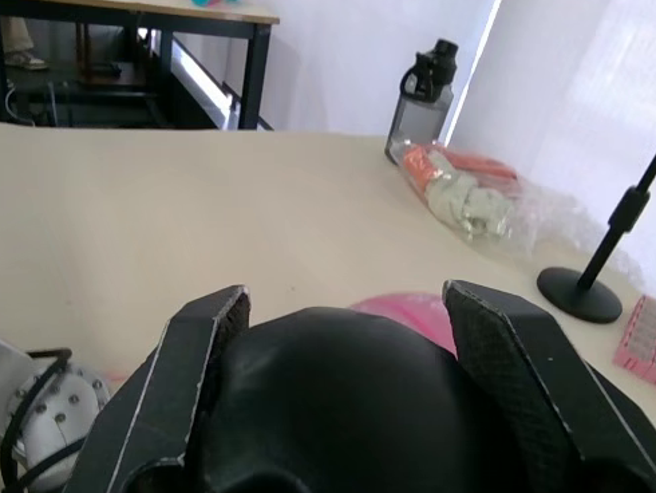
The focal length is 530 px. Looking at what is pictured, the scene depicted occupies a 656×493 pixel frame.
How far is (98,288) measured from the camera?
506 millimetres

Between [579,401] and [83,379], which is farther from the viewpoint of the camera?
[83,379]

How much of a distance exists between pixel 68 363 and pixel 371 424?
0.306 metres

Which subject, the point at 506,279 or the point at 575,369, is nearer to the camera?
the point at 575,369

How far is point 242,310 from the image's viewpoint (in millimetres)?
92

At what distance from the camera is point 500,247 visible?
28.83 inches

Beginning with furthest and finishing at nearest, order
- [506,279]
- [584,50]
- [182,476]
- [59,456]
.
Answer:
[584,50] > [506,279] > [59,456] > [182,476]

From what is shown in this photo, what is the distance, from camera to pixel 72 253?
1.787 feet

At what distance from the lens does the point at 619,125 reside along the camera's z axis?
81.6 cm

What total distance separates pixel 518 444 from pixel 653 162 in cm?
63.6

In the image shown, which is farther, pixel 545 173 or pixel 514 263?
pixel 545 173

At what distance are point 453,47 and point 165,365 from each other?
0.915m

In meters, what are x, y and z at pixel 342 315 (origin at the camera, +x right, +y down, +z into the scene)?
(0.002, 0.010, 0.078)

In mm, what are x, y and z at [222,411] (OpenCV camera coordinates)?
(-13, 21, 65)

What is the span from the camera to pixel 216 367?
0.072 metres

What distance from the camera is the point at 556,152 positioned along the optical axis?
2.970ft

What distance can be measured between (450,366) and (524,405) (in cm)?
1.3

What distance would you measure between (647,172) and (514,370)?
636 mm

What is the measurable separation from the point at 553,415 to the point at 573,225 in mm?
774

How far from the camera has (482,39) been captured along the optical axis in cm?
105.9

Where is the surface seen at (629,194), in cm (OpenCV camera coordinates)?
(34.6, -5.9, 61.7)

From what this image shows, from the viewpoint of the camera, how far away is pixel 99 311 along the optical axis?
47.9 cm

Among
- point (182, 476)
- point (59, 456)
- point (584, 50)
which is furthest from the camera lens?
point (584, 50)
